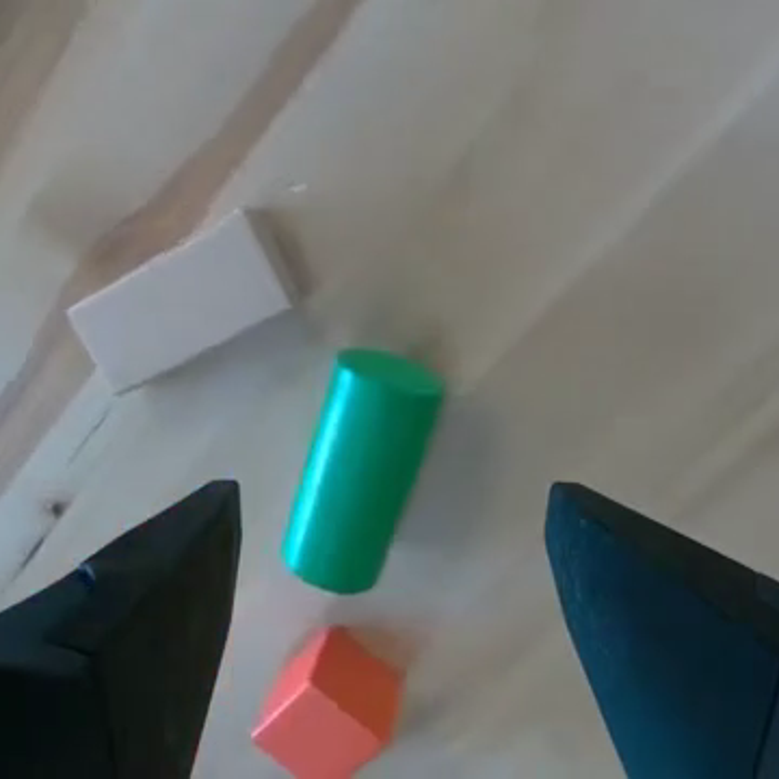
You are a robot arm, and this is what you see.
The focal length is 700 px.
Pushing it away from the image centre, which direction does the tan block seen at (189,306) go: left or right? left
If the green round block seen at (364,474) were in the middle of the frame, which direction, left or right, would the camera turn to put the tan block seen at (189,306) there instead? left
